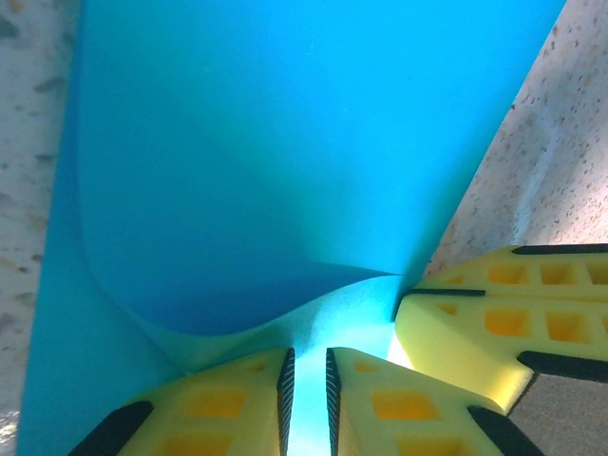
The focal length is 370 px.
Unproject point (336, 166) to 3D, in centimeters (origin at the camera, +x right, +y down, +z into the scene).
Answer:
(0.6, -1.2, 7.3)

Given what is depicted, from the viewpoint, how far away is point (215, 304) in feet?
0.237

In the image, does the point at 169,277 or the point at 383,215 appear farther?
the point at 383,215

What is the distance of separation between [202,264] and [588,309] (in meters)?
0.087

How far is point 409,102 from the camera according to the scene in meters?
0.077

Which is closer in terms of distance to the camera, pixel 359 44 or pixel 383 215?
pixel 359 44

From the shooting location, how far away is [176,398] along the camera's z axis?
2.52 inches

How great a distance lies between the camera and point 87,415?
0.221 feet

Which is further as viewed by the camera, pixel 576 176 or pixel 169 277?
pixel 576 176

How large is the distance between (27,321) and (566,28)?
136mm

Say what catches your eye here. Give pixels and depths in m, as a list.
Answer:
- paper (285, 142): 0.065 m

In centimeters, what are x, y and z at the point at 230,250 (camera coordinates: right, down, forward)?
(-1.4, 0.4, 6.8)

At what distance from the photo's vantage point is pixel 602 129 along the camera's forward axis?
0.461ft

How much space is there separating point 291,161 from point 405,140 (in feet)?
0.096

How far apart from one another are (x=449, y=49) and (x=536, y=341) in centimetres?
6.6

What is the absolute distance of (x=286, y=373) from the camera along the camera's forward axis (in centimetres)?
7.9

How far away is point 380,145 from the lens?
0.078 metres

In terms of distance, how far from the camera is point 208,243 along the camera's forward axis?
0.065 m
